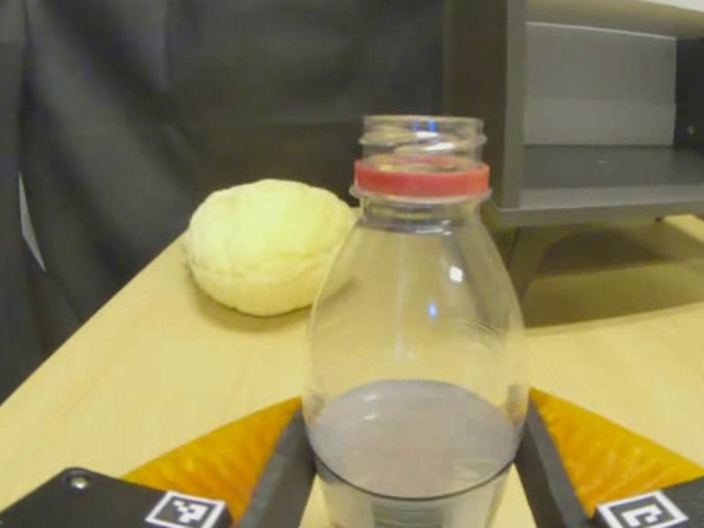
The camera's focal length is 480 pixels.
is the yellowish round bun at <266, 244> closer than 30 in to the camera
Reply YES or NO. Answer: YES
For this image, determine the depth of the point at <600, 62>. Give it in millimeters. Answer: 515
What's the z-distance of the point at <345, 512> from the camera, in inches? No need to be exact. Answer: 5
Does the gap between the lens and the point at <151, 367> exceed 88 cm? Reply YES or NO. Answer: NO
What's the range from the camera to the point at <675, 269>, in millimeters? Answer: 477
